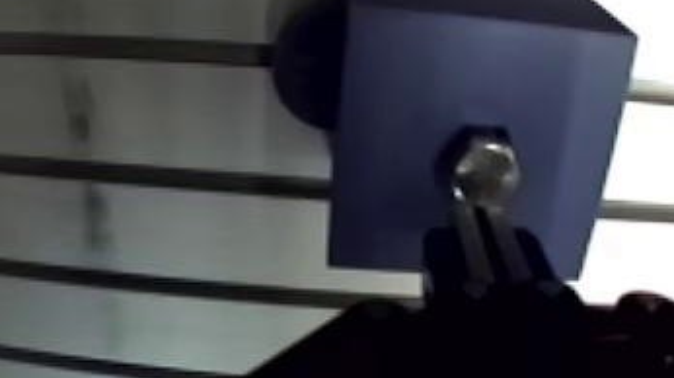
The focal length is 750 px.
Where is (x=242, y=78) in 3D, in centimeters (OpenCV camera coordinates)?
(-3.3, -3.8, 25.8)

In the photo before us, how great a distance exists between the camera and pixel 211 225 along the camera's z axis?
28.5 cm

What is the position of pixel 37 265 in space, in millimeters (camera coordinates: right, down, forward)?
(-128, 34, 302)

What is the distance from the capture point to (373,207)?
20.0 centimetres

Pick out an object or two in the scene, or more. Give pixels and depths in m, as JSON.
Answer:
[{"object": "blue block", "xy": [536, 45], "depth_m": 0.179}, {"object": "bolt", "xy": [484, 166], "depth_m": 0.185}]

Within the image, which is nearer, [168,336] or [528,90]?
[528,90]

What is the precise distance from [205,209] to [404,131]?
11.6 centimetres

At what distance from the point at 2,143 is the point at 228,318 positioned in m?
0.117

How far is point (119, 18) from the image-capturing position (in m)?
0.247

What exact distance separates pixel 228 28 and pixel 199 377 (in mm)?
162

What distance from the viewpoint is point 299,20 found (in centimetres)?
24.3

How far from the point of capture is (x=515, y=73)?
0.597ft

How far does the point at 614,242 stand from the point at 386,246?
12.8cm

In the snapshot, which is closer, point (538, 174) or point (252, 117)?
point (538, 174)

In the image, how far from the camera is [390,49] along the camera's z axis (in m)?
0.180

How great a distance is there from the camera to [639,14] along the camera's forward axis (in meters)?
0.243

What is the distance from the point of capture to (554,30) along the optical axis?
0.177 metres
